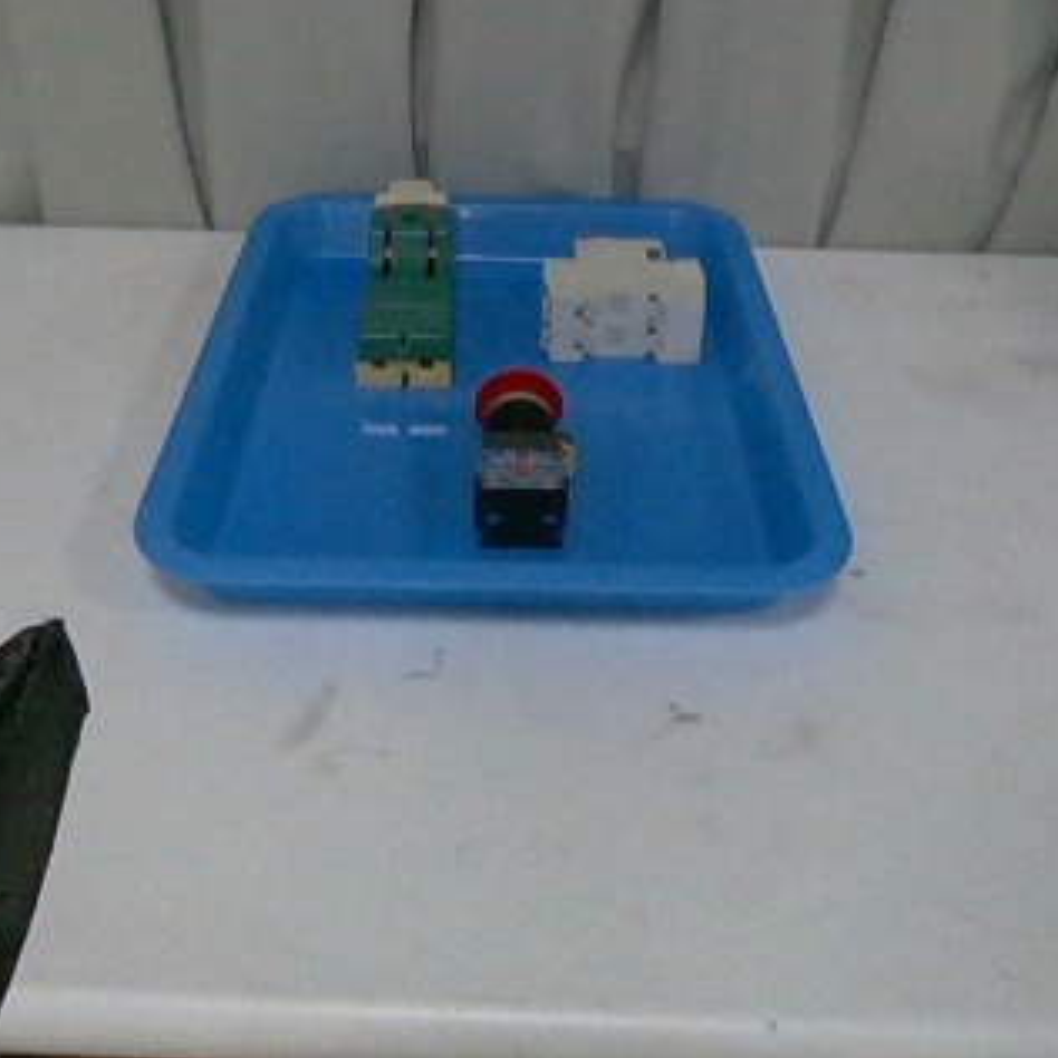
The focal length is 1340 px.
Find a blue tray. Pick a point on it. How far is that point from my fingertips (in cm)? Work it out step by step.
Where the fingertips would meet: pixel (598, 639), depth ≈ 10.2 cm
Blue tray: pixel (286, 490), depth ≈ 55.2 cm
Forward = object depth − fingertip depth = 55.2 − 10.2 = 45.0 cm
Right of the fingertips ≈ -8.9 cm
Down from the fingertips ≈ 3.3 cm
Straight-line distance = √(forward² + right² + down²) = √(45.0² + (-8.9)² + 3.3²) = 46.0 cm
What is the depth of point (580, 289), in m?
0.629
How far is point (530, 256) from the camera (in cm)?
73.0
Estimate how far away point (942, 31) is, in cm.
67.6
